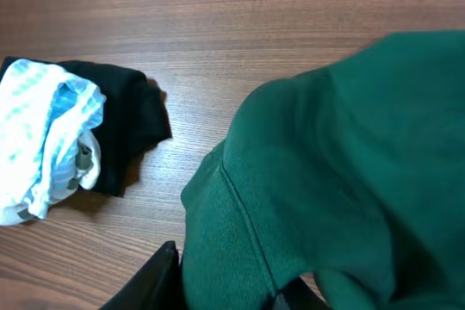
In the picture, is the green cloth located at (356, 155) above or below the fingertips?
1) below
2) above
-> 2)
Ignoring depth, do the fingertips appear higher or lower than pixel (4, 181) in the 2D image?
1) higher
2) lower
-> 2)
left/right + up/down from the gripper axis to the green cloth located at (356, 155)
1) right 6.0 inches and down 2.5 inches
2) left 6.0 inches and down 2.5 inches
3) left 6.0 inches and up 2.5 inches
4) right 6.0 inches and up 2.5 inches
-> 1)
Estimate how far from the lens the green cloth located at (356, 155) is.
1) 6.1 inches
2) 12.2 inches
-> 2)
